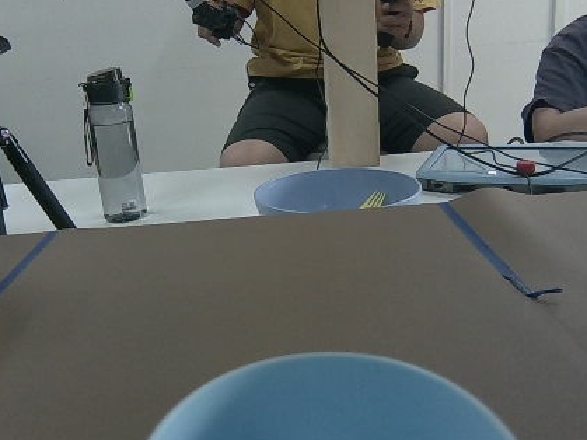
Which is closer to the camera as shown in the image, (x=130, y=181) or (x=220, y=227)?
(x=220, y=227)

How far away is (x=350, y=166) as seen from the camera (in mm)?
1262

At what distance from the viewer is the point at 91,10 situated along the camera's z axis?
2326 mm

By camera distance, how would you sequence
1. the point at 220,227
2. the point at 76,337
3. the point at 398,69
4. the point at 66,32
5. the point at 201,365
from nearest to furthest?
the point at 201,365 < the point at 76,337 < the point at 220,227 < the point at 398,69 < the point at 66,32

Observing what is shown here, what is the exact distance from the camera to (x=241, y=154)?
1.371 m

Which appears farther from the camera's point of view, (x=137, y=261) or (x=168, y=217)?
(x=168, y=217)

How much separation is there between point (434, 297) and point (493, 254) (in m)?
0.096

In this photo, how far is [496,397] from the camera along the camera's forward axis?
0.345 metres

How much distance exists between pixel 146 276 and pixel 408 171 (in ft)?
2.450

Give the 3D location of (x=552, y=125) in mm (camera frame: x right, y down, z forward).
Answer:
(544, -199, 1384)

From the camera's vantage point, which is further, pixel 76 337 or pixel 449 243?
pixel 449 243

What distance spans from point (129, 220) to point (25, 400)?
2.211ft

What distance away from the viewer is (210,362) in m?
0.398

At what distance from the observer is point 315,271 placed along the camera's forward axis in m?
0.522

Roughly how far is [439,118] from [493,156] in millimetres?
340

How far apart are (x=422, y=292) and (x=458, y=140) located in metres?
0.981

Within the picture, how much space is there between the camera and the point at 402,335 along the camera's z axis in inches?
16.27

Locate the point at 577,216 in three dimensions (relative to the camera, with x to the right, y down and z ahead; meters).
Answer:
(0.260, -0.003, 0.602)

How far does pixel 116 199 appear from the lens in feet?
3.321

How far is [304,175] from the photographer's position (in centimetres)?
85.3

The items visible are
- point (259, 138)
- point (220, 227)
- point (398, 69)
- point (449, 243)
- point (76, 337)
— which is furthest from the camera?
point (398, 69)

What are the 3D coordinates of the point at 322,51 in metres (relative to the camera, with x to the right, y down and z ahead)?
(0.055, -0.317, 1.228)

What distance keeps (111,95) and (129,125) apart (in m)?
0.052
